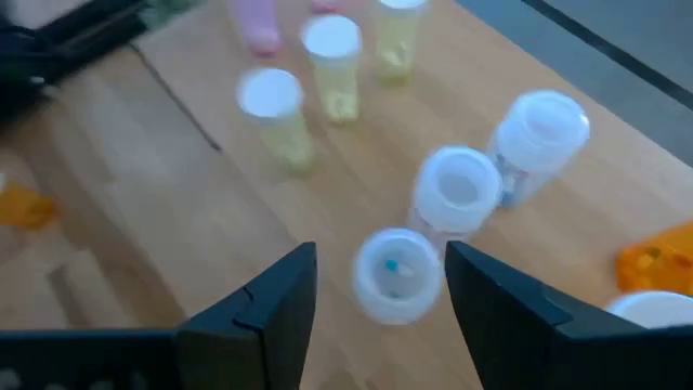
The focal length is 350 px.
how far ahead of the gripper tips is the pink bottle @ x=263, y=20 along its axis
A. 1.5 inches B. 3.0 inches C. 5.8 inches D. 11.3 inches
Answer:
C. 5.8 inches
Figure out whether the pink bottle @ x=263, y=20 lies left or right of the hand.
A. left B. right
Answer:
A. left
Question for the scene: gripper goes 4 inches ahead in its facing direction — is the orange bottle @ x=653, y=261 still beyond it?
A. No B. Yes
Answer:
A. No
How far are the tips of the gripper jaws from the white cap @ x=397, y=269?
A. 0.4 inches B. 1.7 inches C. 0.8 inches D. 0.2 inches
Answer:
C. 0.8 inches
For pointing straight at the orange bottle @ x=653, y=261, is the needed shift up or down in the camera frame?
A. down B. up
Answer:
A. down
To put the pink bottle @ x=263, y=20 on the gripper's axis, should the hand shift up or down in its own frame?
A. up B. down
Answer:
A. up
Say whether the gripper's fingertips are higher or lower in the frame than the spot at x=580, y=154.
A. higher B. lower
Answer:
B. lower
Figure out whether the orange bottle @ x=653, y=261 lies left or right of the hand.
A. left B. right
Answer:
B. right
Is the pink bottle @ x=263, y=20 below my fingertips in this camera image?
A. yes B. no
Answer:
B. no
